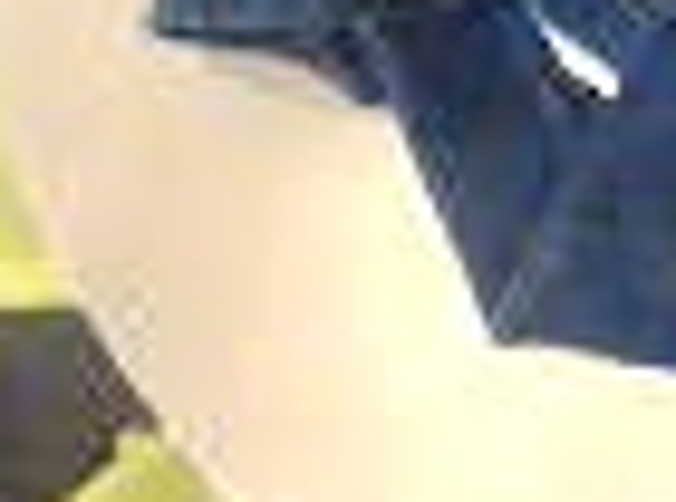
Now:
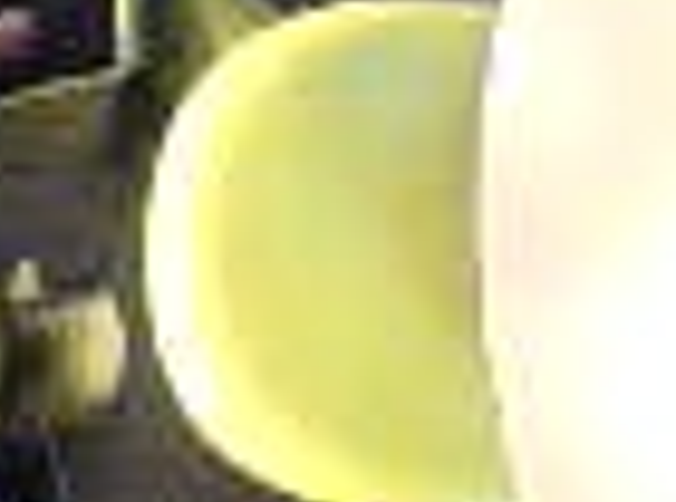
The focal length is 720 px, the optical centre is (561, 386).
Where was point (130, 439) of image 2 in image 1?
[23, 398]
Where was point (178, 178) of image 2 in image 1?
out of view
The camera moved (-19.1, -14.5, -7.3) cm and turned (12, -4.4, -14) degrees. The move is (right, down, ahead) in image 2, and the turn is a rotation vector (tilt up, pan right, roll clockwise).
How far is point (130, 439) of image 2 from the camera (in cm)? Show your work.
In image 1: (23, 398)
Lens distortion: too large to triangulate
Depth ≈ 225.9 cm
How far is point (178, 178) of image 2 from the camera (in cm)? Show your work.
In image 1: out of view, so can't triangulate
Depth ≈ 47.6 cm
